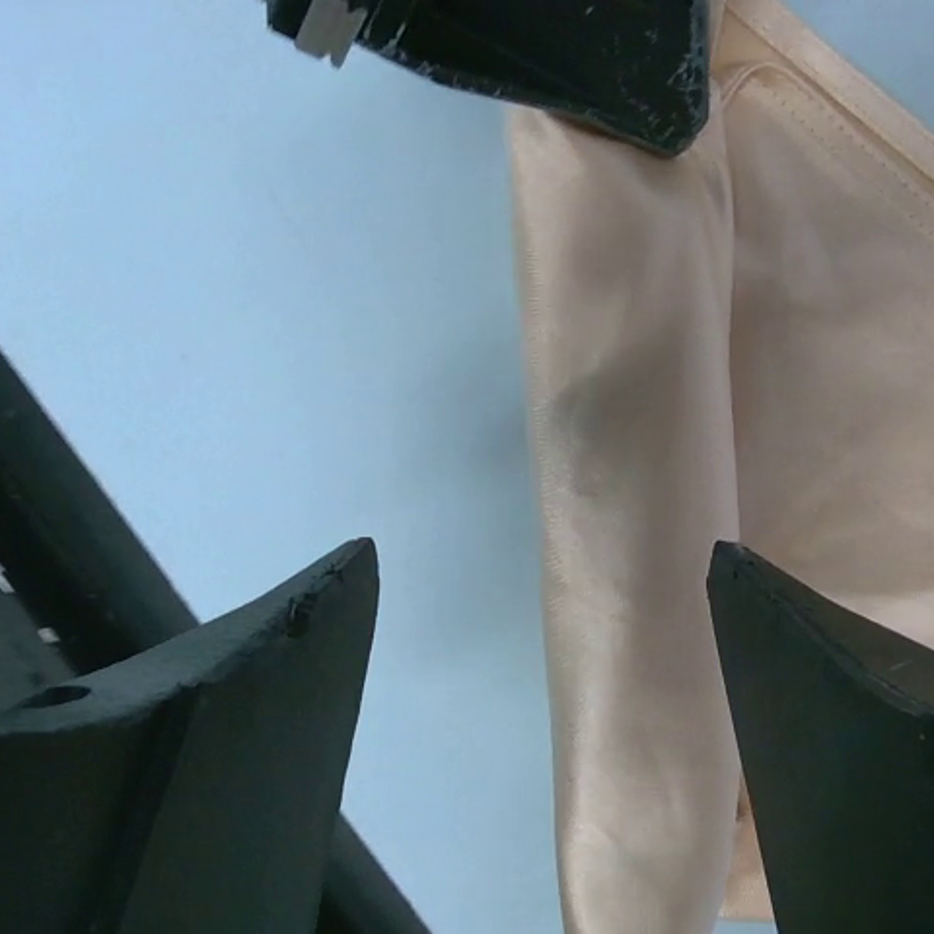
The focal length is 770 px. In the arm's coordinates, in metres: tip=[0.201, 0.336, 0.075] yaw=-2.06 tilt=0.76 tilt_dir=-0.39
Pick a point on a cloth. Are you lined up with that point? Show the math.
Cloth: pixel (808, 349)
Spot straight below the gripper: (549, 519)
Error right in the picture ≈ 0.066 m
Error up in the picture ≈ 0.040 m
Picture right, in the arm's axes = (cos(yaw), sin(yaw)) = (cos(-2.06), sin(-2.06)) = (-0.470, -0.883)
Picture up, in the arm's axes = (-sin(yaw), cos(yaw)) = (0.883, -0.470)
Move = error right × picture right + error up × picture up = 0.066 × (-0.470, -0.883) + 0.040 × (0.883, -0.470) = (0.004, -0.077) m
Goal = tip + move = (0.201, 0.336) + (0.004, -0.077) = (0.205, 0.259) m
Length of the move = √(0.004² + (-0.077)²) = 0.077 m
Lined up (within 0.02 m)? 0.077 ≥ 0.02, so no
